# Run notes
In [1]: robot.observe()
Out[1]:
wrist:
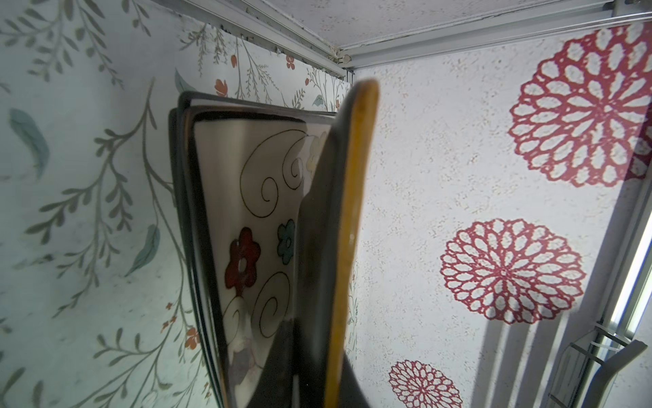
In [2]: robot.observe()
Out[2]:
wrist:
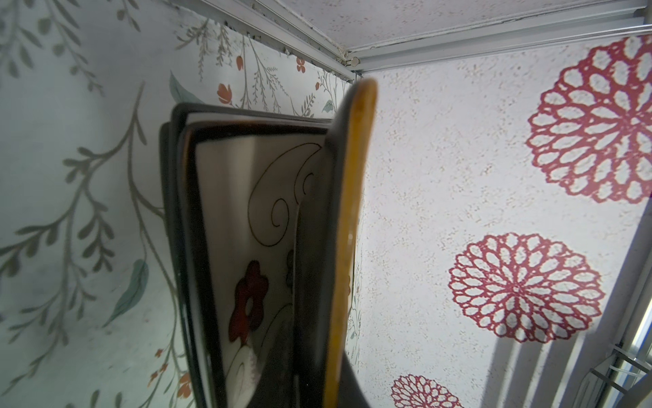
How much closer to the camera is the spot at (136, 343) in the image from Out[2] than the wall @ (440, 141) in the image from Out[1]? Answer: 12.5 inches
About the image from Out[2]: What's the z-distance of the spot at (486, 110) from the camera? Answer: 14.7 inches
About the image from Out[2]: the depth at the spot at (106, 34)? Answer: 3.6 inches
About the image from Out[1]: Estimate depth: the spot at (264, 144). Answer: 5.9 inches
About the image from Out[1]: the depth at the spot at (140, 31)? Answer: 4.7 inches
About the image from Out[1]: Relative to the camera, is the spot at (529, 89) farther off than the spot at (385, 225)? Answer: no
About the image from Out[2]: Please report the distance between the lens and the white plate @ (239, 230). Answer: 4.2 inches
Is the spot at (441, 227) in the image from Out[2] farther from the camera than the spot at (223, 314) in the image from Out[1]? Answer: yes
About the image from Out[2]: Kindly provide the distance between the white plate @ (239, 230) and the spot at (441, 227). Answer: 18.0 inches
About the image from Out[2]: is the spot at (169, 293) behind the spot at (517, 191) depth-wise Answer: no
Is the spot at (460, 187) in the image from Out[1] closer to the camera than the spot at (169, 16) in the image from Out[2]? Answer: no
